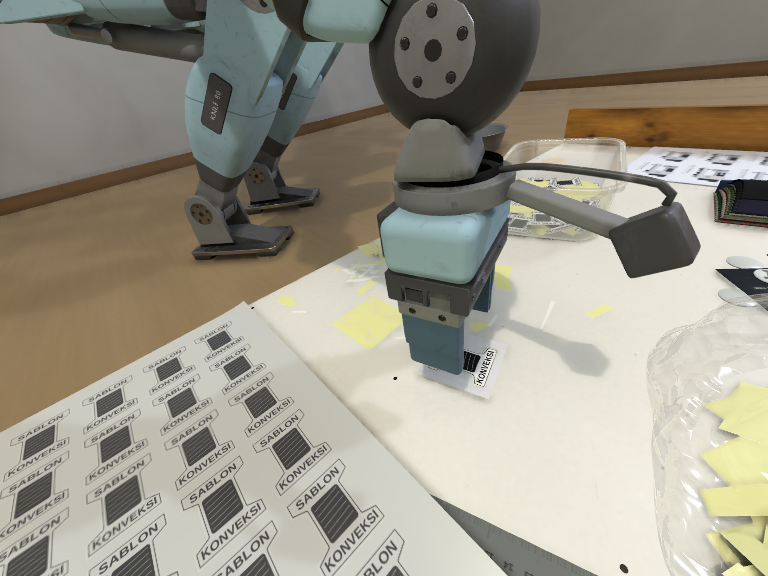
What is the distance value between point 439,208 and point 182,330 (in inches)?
21.72

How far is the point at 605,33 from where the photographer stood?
2037 mm

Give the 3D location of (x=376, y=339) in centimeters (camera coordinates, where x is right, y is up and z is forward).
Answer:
(-0.8, -5.2, 31.0)

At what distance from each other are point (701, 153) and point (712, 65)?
6.566ft

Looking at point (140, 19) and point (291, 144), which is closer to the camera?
point (140, 19)

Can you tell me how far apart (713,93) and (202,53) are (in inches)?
85.90

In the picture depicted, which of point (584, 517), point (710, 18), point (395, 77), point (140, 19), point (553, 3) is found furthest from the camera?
point (553, 3)

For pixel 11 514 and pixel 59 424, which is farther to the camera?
pixel 59 424

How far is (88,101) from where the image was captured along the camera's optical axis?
156.7 centimetres

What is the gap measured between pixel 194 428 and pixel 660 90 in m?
2.573

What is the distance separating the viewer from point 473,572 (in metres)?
0.159

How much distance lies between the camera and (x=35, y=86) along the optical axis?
4.736 ft

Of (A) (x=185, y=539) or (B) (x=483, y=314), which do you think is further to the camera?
(B) (x=483, y=314)

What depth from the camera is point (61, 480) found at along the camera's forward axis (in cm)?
23.6

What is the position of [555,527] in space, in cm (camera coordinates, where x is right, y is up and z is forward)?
(9.6, -13.4, 17.2)

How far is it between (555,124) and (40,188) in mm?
2560

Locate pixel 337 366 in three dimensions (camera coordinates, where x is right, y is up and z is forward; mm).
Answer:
(-44, -74, 290)

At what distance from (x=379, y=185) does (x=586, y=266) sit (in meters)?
0.804

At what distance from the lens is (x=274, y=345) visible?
32.0 centimetres

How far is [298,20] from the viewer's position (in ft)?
0.433

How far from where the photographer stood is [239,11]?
0.455m

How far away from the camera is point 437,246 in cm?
15.5

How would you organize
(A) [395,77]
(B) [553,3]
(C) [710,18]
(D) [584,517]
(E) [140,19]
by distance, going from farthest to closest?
(B) [553,3] → (C) [710,18] → (E) [140,19] → (D) [584,517] → (A) [395,77]
